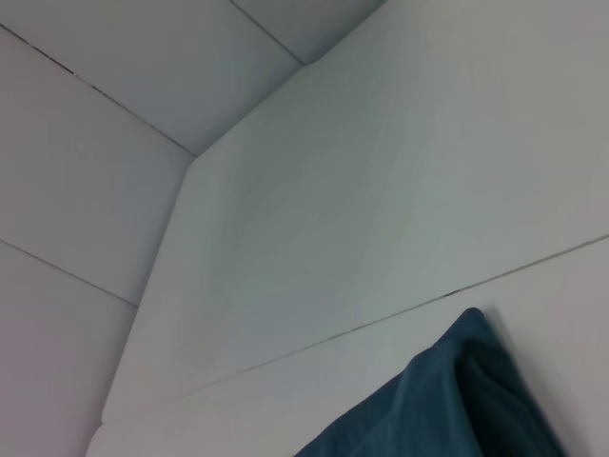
Q: Please tell me the depth of the spot at (293,95) as seen from the camera.
A: roughly 99.8 centimetres
Q: farther from camera: the spot at (104,124) than the spot at (174,16)?
A: yes
Q: Less than 90 centimetres between the lens and the spot at (134,208)?
A: no
Q: how far is the spot at (416,82) from the spot at (134,208) in real life
A: roughly 64.8 centimetres
Q: Say how far the spot at (174,16) is from the spot at (524,353).
A: roughly 82.4 centimetres
Q: Looking at this photo, is the spot at (416,82) farther from the camera than the spot at (524,353)?
A: yes
